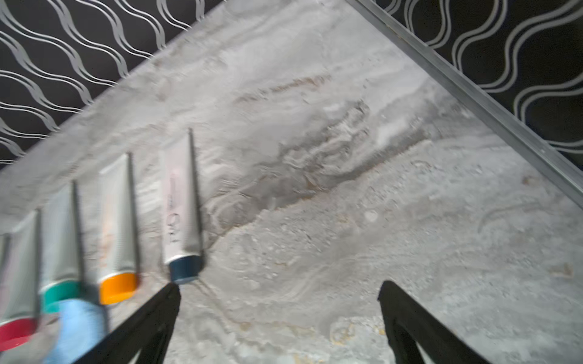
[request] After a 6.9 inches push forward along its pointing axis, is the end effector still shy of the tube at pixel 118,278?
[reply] no
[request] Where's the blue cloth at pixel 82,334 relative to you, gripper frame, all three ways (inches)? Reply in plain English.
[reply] To get to the blue cloth: 9.1 inches left, 6.4 inches down and 2.7 inches forward.
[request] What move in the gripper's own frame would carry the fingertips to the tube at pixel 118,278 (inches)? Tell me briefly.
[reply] Go 6.9 inches left, 3.8 inches down and 3.3 inches forward.
